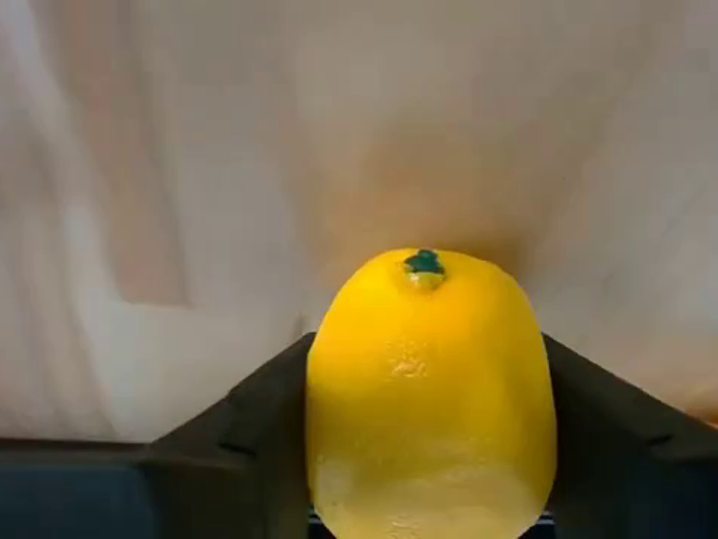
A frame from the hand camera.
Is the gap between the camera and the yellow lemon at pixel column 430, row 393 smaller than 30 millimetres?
No
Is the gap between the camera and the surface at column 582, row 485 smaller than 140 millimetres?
Yes
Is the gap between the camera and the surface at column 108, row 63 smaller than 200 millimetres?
Yes
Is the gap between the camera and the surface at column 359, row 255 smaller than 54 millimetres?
No
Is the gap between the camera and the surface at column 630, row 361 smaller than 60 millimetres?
No
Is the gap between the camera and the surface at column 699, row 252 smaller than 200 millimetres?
Yes
